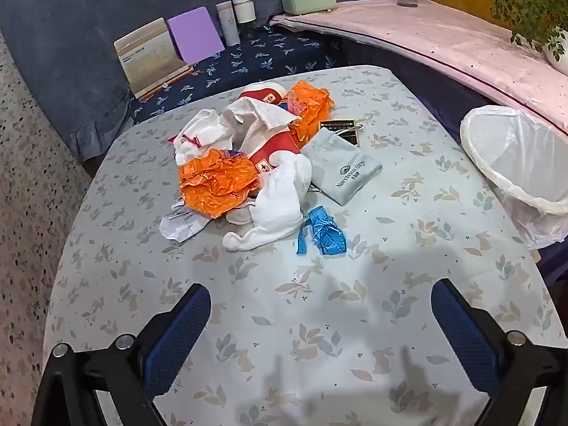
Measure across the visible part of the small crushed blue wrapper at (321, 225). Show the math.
True span ~ 5.1 cm
Opposite edges: (321, 254), (322, 206)
Span in pixels = sqrt((322 - 321)**2 + (254 - 206)**2) = 48 px
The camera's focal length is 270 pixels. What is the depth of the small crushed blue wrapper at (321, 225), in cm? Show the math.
Distance from the camera = focal length * true span / span in pixels = 270 * 5.1 / 48 = 28.7 cm
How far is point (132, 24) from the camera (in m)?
0.635
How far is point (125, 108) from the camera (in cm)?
77.4
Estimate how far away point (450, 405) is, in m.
0.160
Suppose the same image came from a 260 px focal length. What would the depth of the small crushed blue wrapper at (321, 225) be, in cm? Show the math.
Distance from the camera = focal length * true span / span in pixels = 260 * 5.1 / 48 = 27.6 cm
